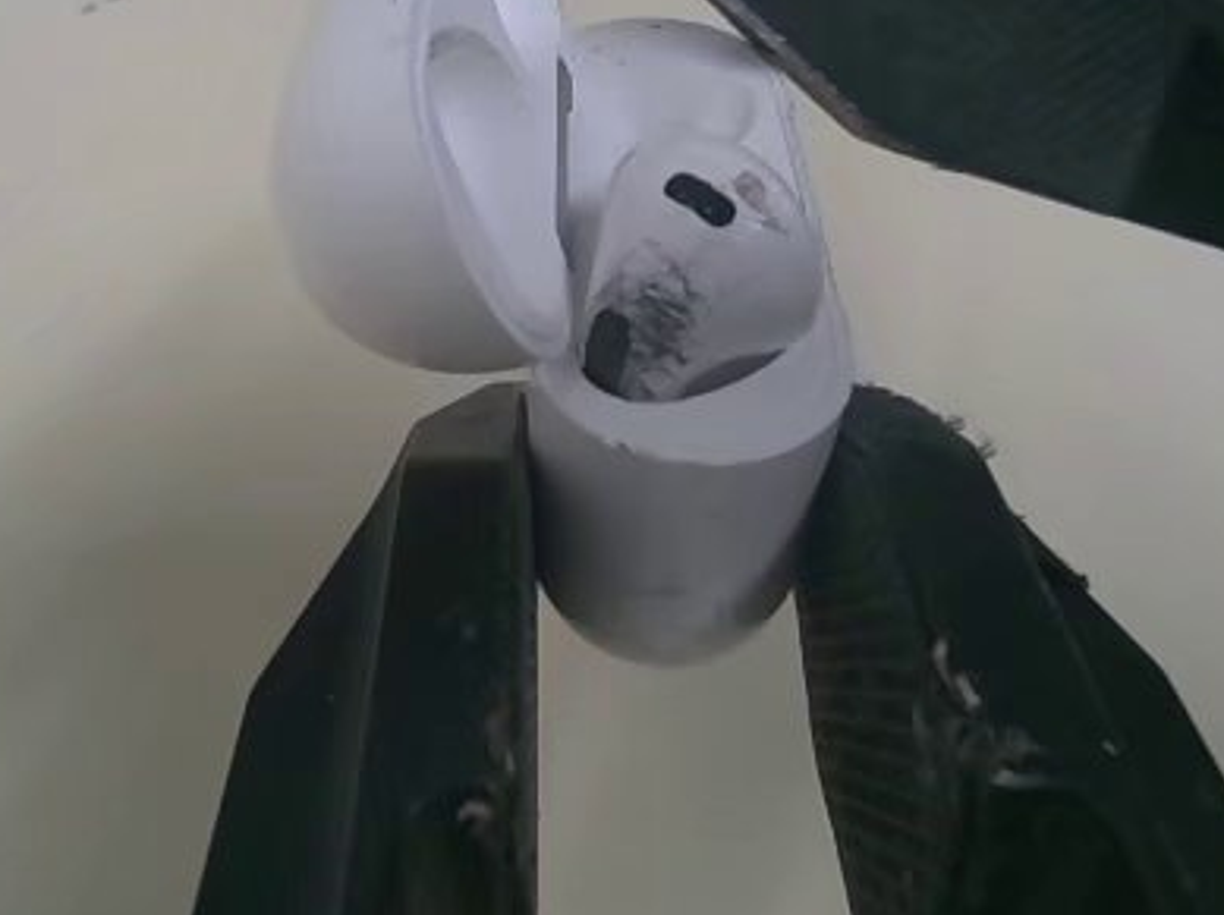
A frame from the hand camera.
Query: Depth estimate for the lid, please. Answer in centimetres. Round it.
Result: 7
